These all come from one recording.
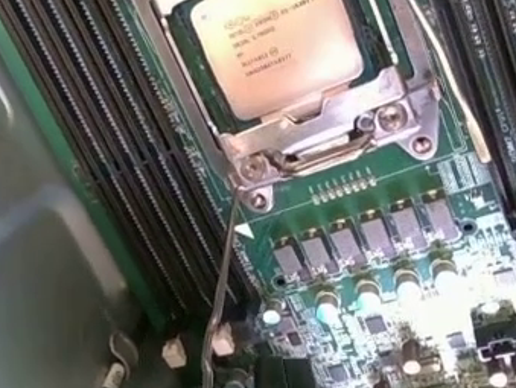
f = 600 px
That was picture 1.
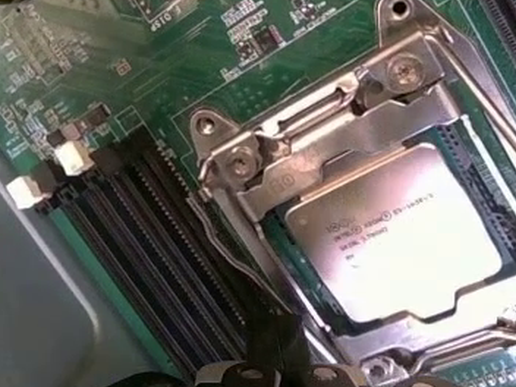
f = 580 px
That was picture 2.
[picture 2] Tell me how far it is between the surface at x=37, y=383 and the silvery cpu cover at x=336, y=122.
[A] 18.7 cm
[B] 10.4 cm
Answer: [B]
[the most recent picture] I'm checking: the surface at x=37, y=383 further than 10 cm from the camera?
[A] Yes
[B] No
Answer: [A]
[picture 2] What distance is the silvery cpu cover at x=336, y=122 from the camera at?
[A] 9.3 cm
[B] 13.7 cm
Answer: [B]
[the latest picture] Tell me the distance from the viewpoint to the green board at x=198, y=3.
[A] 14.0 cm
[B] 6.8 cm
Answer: [A]
